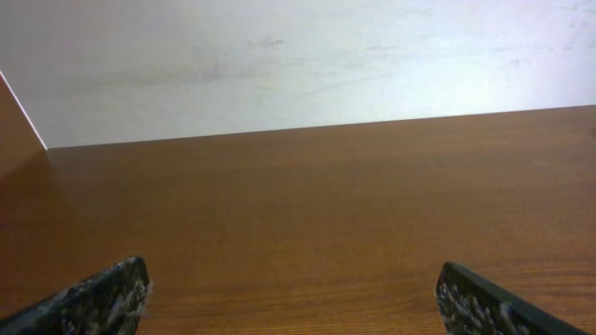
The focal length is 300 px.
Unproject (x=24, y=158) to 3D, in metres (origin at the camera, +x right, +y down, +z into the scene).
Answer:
(-0.538, -0.019, 0.587)

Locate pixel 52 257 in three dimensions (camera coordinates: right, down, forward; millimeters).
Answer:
(-290, 105, 352)

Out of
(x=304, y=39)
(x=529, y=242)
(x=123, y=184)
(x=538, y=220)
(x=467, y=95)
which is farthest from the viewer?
(x=467, y=95)

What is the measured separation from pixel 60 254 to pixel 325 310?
0.32 meters

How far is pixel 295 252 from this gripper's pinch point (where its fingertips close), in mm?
241

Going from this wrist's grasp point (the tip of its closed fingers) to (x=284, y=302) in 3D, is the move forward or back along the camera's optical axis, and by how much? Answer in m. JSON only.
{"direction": "forward", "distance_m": 0.182}

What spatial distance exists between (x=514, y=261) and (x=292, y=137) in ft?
1.31

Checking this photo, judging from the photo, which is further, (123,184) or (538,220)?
(123,184)

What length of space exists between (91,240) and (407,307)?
37.1 cm

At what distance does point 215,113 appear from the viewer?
60.5cm

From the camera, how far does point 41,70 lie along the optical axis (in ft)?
1.83

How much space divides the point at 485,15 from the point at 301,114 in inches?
14.51

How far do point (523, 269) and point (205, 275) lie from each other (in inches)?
12.33

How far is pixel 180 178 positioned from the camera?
48.8 cm

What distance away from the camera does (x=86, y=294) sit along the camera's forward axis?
2.65 inches

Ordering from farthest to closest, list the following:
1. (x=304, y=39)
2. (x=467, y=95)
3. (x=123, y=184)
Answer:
(x=467, y=95) > (x=304, y=39) > (x=123, y=184)

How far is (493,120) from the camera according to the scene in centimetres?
58.0

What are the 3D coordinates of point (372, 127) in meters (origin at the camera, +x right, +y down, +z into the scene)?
(0.144, -0.080, 0.597)

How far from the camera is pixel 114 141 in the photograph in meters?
0.64

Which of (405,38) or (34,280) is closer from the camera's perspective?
(34,280)

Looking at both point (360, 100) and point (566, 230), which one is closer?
point (566, 230)

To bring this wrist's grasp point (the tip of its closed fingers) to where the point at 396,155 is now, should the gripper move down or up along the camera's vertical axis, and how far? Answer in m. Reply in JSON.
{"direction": "up", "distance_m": 0.054}

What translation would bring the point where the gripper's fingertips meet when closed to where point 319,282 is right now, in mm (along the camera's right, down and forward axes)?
(21, 77, 199)

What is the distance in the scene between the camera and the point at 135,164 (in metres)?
0.54

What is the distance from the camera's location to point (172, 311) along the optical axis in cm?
27.8

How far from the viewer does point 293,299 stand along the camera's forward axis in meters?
0.28

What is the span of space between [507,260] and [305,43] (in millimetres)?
444
